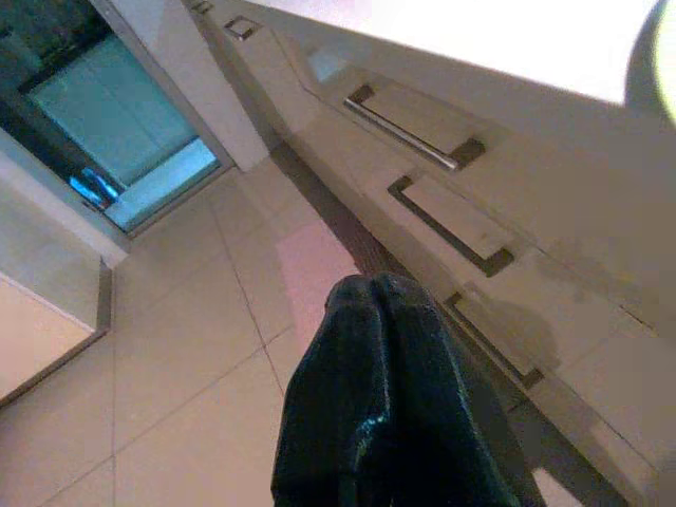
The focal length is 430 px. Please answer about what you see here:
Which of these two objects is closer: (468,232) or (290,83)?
(468,232)

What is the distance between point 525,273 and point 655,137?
291mm

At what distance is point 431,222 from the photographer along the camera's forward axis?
519 mm

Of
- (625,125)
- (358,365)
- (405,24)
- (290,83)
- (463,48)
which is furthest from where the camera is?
(290,83)

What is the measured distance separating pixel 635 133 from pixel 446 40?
0.469 ft

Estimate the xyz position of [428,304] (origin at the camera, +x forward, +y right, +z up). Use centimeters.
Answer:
(7.8, 1.6, -0.9)

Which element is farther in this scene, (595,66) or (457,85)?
(457,85)

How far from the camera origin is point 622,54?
0.600ft

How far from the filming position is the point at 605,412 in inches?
20.34

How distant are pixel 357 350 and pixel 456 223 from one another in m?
0.444

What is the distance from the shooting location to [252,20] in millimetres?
712

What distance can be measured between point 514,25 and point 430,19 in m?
0.078

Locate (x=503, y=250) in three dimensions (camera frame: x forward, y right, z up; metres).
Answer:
(0.436, 0.166, 0.004)

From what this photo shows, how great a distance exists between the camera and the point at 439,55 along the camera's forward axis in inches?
10.17

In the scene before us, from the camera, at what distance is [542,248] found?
0.365 metres

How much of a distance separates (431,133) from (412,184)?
0.156 m

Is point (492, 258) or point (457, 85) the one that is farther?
point (492, 258)

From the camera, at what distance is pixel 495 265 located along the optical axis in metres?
0.461

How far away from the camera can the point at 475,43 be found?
247 millimetres

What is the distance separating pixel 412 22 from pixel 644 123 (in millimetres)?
203

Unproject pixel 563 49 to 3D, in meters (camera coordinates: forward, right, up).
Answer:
(0.206, 0.109, 0.100)

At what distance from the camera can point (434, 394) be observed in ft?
0.199

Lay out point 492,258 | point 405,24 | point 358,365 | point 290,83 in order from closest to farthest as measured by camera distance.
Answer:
point 358,365
point 405,24
point 492,258
point 290,83
